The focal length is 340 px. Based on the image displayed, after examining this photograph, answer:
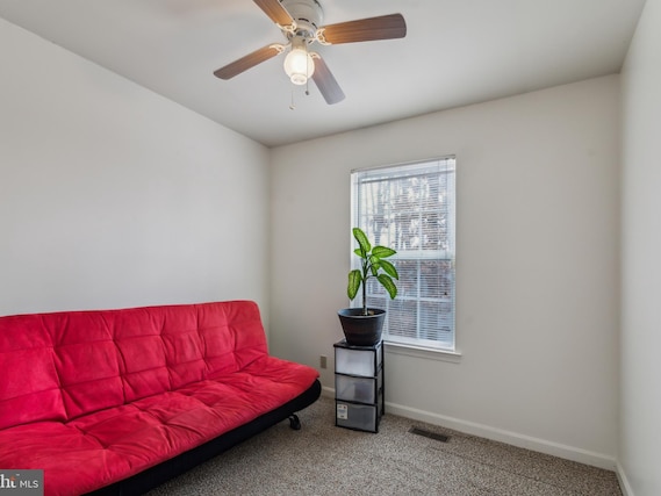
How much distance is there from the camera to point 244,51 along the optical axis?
1999mm

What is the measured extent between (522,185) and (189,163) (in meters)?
2.53

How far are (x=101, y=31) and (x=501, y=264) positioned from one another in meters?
2.83

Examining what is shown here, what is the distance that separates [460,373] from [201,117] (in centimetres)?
291

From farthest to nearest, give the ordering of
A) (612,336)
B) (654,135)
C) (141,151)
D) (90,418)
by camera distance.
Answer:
(141,151)
(612,336)
(90,418)
(654,135)

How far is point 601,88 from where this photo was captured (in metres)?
2.14

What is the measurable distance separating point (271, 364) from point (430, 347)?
4.08 ft

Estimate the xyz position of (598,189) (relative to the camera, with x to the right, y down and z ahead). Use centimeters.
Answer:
(169, -36, 213)

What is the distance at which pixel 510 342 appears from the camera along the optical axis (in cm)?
238

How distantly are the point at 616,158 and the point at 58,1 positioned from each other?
315cm

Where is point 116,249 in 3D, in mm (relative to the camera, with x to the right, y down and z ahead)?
(-1417, 9, 2287)

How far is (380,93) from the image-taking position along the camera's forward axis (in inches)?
96.2

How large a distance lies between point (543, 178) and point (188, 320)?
104 inches

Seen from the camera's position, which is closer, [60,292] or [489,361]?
[60,292]

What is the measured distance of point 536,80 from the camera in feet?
7.25

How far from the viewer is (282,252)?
11.4 ft

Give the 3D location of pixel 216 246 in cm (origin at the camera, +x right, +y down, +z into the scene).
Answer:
(-100, -1, 303)

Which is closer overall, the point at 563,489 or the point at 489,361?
the point at 563,489

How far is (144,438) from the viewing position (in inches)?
61.4

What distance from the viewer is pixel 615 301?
6.82 feet

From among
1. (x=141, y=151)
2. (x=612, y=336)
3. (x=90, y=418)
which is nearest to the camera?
(x=90, y=418)

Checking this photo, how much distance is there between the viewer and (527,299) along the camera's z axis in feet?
7.63

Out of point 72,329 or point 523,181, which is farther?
point 523,181
